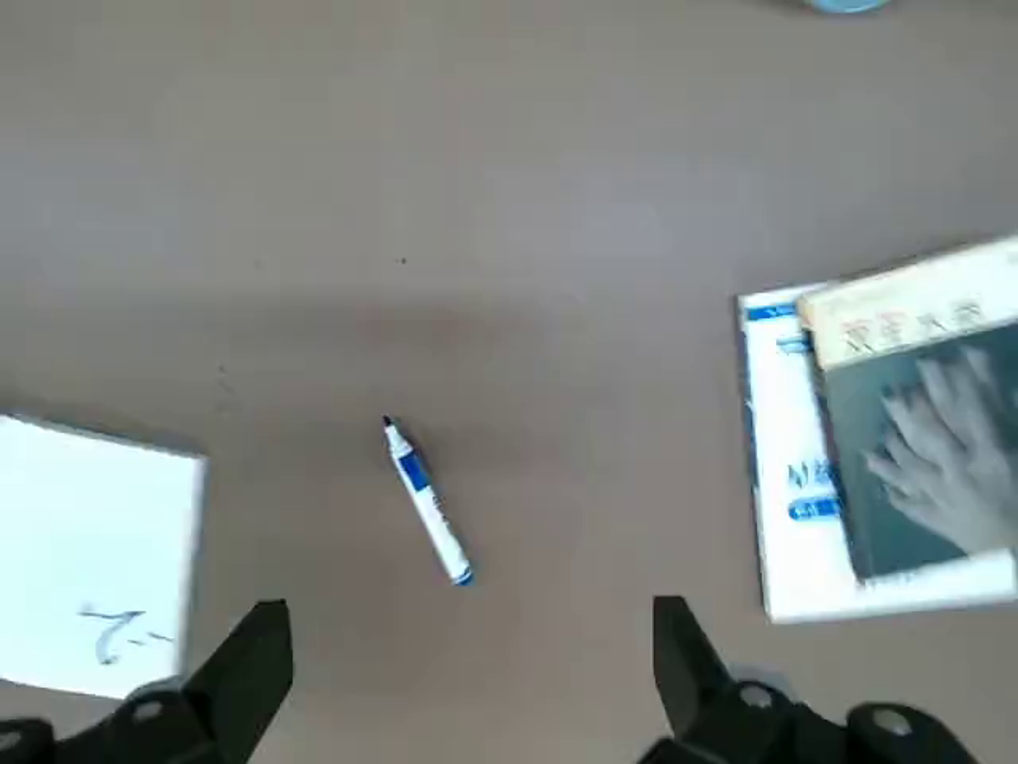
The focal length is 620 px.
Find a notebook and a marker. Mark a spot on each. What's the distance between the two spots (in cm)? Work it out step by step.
Notebook: at (88, 549), depth ≈ 46.1 cm
Marker: at (428, 502), depth ≈ 44.0 cm
Difference across the image ≈ 26.4 cm
Depth difference = 46.1 - 44.0 = 2.1 cm
Total distance = √(difference across the image² + depth difference²) = √(26.4² + 2.1²) = 26.5 cm
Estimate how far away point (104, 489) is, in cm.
45.3
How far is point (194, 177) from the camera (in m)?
0.42
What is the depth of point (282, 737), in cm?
49.3
